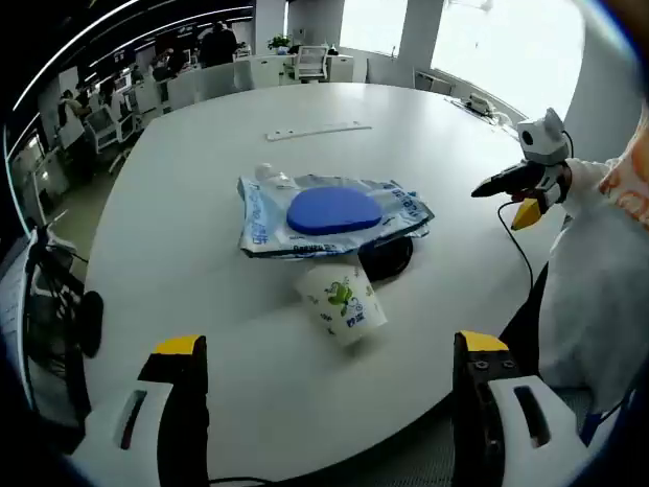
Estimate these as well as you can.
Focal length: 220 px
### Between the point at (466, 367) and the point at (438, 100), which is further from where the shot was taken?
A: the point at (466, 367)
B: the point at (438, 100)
B: the point at (438, 100)

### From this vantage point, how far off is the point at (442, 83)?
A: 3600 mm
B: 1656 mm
B: 1656 mm

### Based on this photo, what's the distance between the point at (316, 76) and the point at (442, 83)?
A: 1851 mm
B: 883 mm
A: 1851 mm

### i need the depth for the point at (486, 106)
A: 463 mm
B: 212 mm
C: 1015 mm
C: 1015 mm

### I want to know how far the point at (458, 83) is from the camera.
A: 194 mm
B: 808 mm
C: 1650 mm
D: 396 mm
C: 1650 mm

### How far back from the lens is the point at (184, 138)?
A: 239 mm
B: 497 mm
B: 497 mm

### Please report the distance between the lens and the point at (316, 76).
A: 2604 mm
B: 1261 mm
A: 2604 mm

